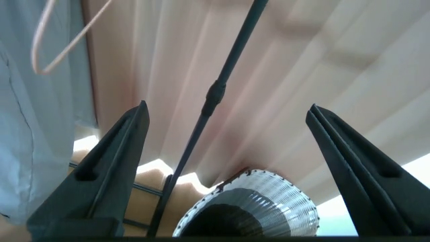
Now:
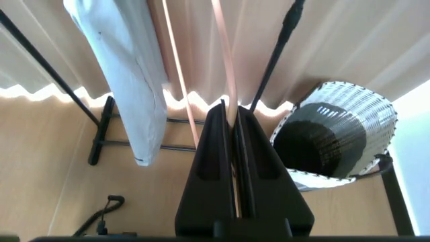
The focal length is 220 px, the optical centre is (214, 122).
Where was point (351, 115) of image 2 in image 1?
[279, 210]
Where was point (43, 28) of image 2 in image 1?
out of view
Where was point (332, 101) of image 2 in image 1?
[262, 190]
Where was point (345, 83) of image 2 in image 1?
[274, 175]
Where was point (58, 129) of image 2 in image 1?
out of view
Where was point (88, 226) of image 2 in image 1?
out of view
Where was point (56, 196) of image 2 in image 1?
out of view
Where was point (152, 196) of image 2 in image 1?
out of view
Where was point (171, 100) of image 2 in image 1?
hidden
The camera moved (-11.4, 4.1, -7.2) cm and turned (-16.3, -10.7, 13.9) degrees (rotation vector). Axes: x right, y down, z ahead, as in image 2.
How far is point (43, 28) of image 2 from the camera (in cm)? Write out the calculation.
Match in image 1: out of view, so can't triangulate
Depth ≈ 75.5 cm
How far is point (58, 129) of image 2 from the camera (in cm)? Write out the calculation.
Match in image 1: out of view, so can't triangulate
Depth ≈ 115.7 cm
